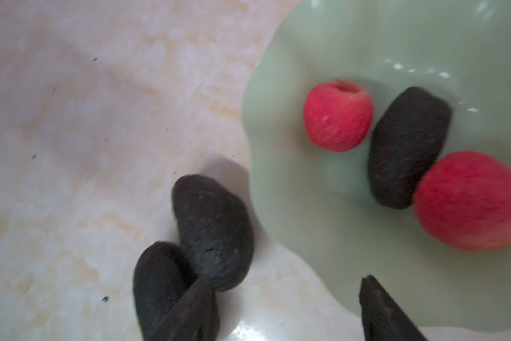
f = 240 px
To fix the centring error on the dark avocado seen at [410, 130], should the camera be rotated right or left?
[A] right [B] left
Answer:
A
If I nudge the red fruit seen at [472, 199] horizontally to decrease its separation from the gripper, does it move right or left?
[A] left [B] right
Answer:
A
